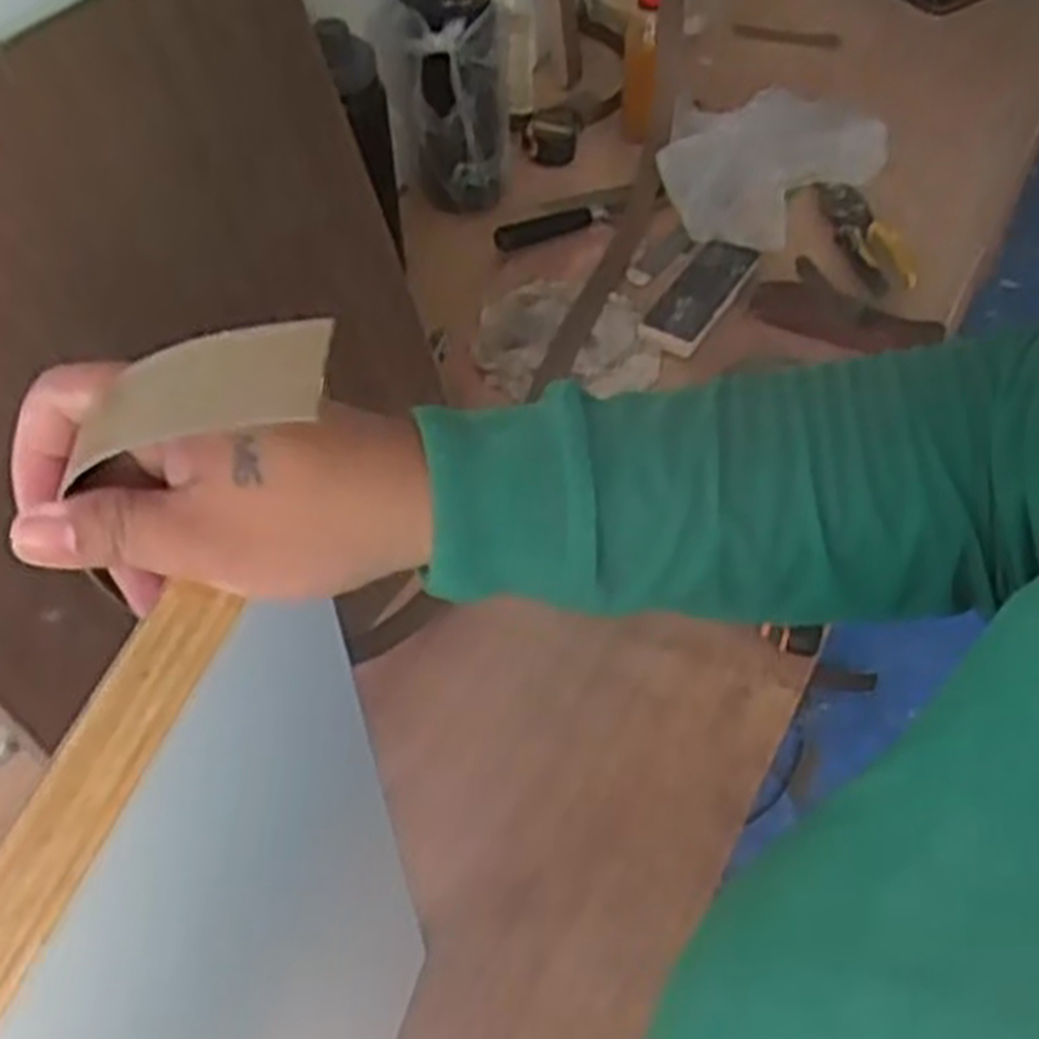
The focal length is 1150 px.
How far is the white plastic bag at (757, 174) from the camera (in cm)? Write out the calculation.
Edge pixels: (657, 158), (887, 158)
Actual span across the line of sight ≈ 25.6 cm
Apparent span = 887 - 657 = 230 px
Depth = focal length × actual span / apparent span = 1150 × 25.6 / 230 = 128.0 cm
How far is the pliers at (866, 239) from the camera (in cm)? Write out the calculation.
Edge pixels: (830, 183), (901, 290)
Actual span across the line of sight ≈ 13.8 cm
Apparent span = √((901 - 830)² + (290 - 183)²) = 128 px
Depth = focal length × actual span / apparent span = 1150 × 13.8 / 128 = 124.0 cm
